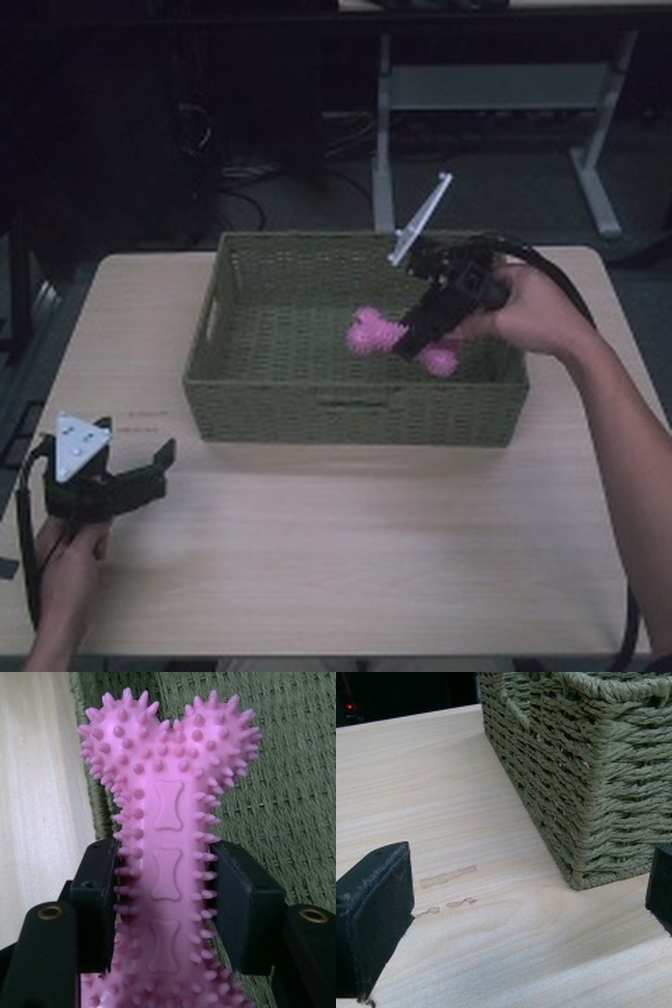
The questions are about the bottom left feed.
farther from camera (the point at [45, 832] vs the pink spiky bone toy near [170, 812])	The point at [45, 832]
distance between the point at [224, 864] and the pink spiky bone toy near [170, 812]	1.9 centimetres
camera depth of the point at [136, 829]	8.1 centimetres
distance between the point at [91, 687] and the point at [45, 832]	14.4 centimetres
camera-to-point at [0, 696] distance	29.8 centimetres
estimated depth of the point at [91, 687]	17.6 centimetres
